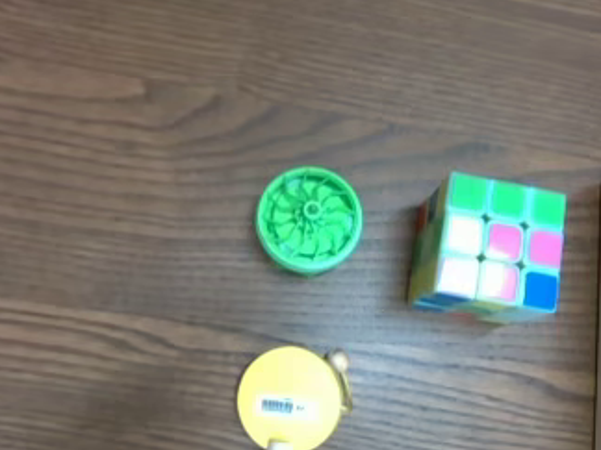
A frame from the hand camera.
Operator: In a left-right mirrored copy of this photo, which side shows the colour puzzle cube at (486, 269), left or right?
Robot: Left
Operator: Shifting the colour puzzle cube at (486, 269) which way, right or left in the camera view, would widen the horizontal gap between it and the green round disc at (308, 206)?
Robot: Right
